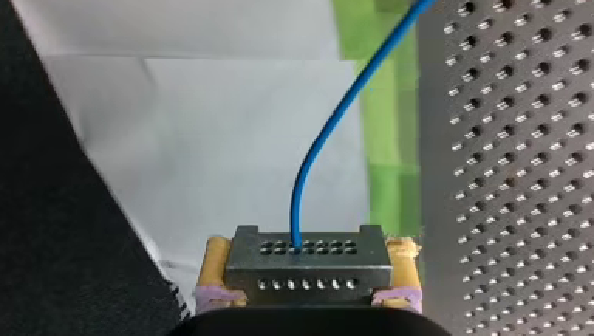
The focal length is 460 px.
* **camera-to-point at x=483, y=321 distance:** 381 millimetres.
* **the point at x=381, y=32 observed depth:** 297 millimetres.
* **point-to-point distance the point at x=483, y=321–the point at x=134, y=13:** 373 millimetres.
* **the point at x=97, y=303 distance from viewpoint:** 503 millimetres.
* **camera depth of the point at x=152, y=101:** 410 millimetres.
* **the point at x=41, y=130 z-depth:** 457 millimetres.
